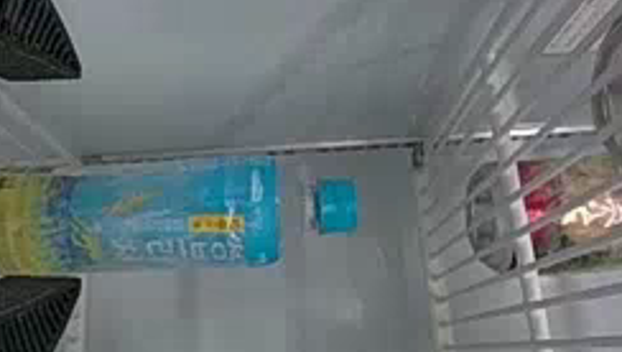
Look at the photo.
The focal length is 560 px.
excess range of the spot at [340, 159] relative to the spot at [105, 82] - 15.5 centimeters
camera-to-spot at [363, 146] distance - 46.2 centimeters
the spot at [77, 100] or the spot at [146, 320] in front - the spot at [77, 100]
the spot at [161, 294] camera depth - 45.4 centimeters
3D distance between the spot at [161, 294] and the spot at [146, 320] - 2.4 centimeters
